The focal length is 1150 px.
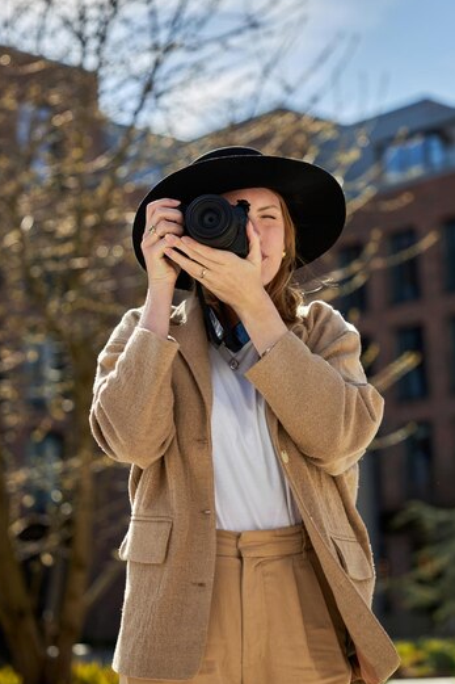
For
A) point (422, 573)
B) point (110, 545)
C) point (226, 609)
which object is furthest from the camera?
point (110, 545)

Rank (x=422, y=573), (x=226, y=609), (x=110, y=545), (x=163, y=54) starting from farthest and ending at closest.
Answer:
(x=110, y=545) > (x=422, y=573) > (x=163, y=54) > (x=226, y=609)

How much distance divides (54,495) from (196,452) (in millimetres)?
6698

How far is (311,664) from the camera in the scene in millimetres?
2267

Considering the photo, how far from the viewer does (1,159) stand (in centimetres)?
866

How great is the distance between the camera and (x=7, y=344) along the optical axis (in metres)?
12.3

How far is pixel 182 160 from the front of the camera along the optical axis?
8.09 m

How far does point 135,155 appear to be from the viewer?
8.36 m

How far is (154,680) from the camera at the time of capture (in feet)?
7.27

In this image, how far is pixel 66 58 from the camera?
25.9 ft

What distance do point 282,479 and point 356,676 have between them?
44 centimetres

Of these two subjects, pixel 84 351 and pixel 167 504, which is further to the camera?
pixel 84 351

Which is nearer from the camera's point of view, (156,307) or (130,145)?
(156,307)

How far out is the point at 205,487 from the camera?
2.30 meters

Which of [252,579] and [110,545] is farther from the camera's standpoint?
[110,545]

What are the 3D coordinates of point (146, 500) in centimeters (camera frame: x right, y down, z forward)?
(-17, 32, 234)

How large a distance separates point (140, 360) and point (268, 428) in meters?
0.30

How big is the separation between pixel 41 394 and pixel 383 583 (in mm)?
23982

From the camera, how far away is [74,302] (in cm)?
775

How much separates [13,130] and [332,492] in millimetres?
7495

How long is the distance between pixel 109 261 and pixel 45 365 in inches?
188

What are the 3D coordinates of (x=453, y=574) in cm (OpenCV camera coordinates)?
(561, 577, 2863)

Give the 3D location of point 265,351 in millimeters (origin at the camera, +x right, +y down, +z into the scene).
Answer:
(76, 18, 2302)
